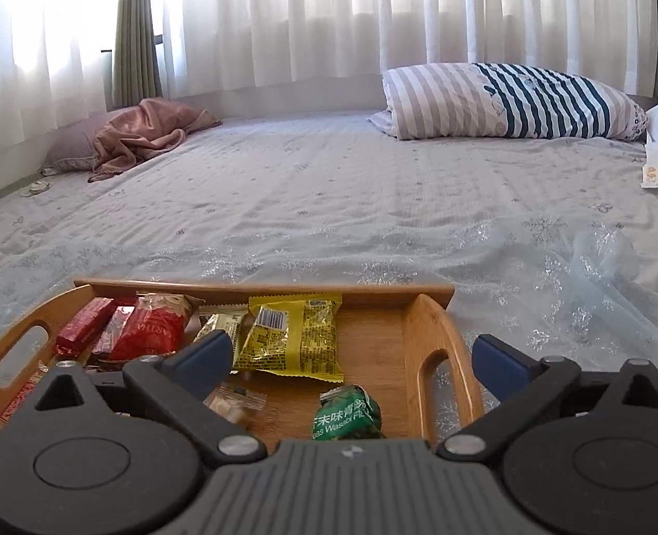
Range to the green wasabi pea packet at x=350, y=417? 0.187 m.
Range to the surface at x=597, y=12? 1.039 m.
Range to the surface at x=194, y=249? 0.451 m.
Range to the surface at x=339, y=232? 0.457 m.
